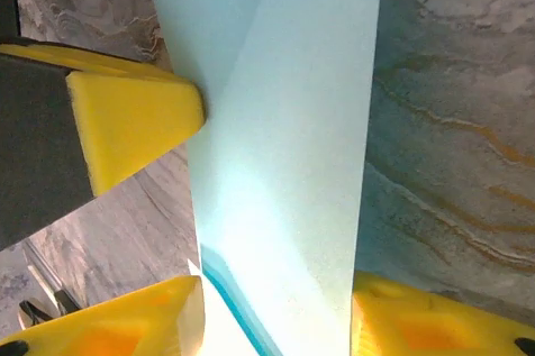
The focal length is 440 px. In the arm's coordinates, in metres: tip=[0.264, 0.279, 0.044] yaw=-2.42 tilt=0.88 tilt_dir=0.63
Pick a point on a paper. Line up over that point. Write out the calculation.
Paper: pixel (272, 37)
Going straight down, the gripper lands at: (352, 242)
Gap right in the picture ~ -0.028 m
Gap up in the picture ~ 0.049 m
Picture right, in the arm's axes = (cos(yaw), sin(yaw)) = (cos(-2.42), sin(-2.42)) = (-0.751, -0.661)
Picture up, in the arm's axes = (-sin(yaw), cos(yaw)) = (0.661, -0.751)
Move = gap right * picture right + gap up * picture up = -0.028 * (-0.751, -0.661) + 0.049 * (0.661, -0.751) = (0.053, -0.018) m
Target = tip + move = (0.264, 0.279) + (0.053, -0.018) = (0.317, 0.261) m
Distance to move = sqrt(0.053**2 + (-0.018)**2) = 0.056 m
Lined up before the move (within 0.02 m)? 0.056 >= 0.02, so no
